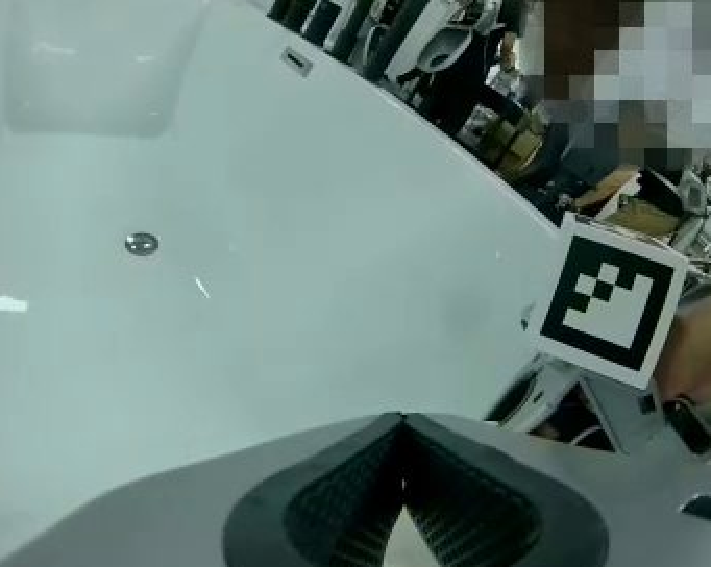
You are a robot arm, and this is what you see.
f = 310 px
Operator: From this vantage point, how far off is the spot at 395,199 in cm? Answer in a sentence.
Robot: The camera is 35 centimetres from the spot at 395,199.
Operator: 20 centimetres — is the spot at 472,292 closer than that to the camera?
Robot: no
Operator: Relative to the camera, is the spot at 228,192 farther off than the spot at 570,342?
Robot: yes
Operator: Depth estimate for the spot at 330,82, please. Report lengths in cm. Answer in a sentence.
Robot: It's about 42 centimetres away.
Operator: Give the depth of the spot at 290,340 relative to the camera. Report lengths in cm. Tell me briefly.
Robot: About 48 centimetres from the camera.
